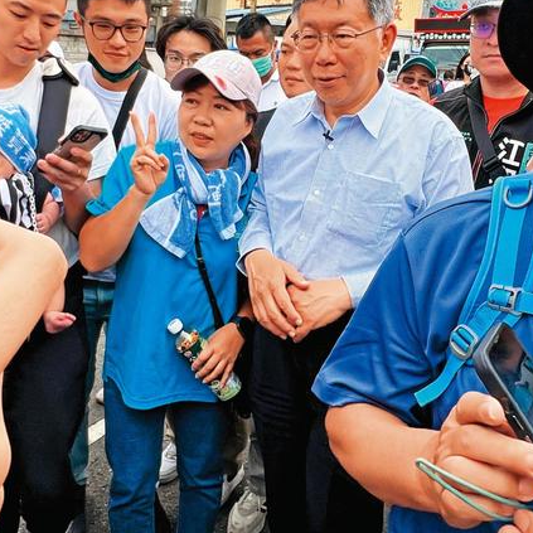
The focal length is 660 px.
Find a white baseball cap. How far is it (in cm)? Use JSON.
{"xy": [224, 76], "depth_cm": 131.1}
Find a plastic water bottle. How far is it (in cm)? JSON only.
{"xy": [193, 352], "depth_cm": 123.7}
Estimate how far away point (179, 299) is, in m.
1.252
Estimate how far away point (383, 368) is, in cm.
80.8
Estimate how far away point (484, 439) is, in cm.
59.0
